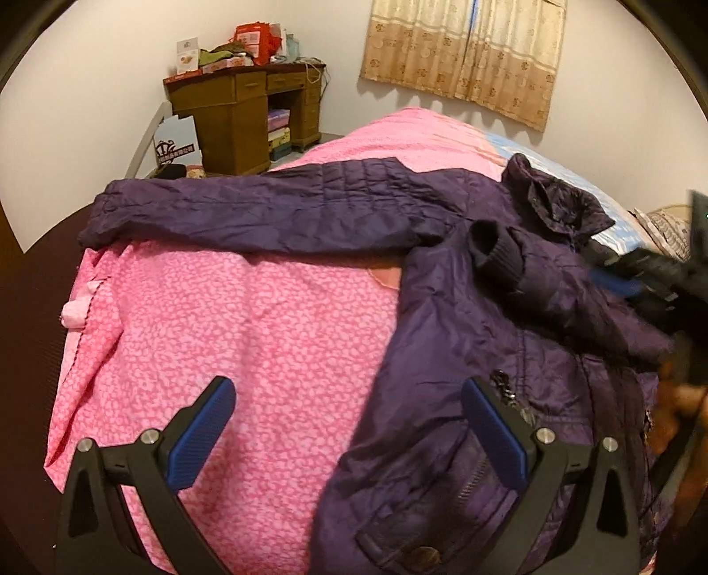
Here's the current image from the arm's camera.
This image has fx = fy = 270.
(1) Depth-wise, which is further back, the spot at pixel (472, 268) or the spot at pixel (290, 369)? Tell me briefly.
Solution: The spot at pixel (472, 268) lies farther out.
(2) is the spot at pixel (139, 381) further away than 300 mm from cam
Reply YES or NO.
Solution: NO
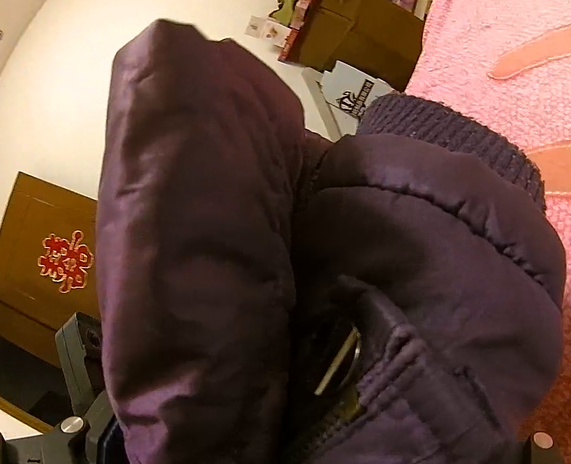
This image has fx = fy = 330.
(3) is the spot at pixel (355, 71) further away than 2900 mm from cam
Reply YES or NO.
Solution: NO
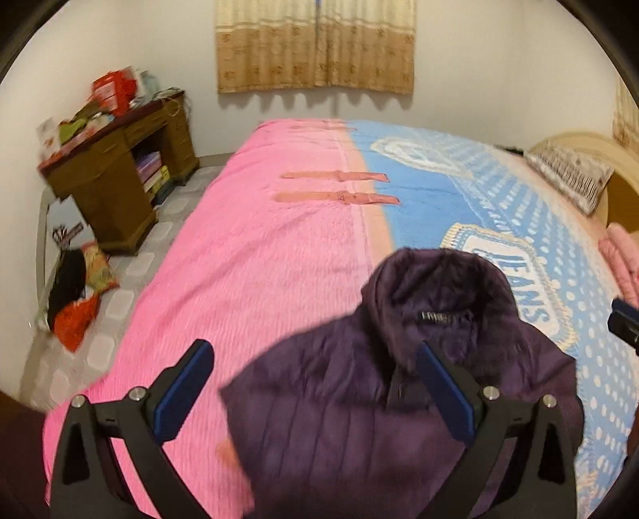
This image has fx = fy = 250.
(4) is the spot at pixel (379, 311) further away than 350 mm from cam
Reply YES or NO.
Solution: NO
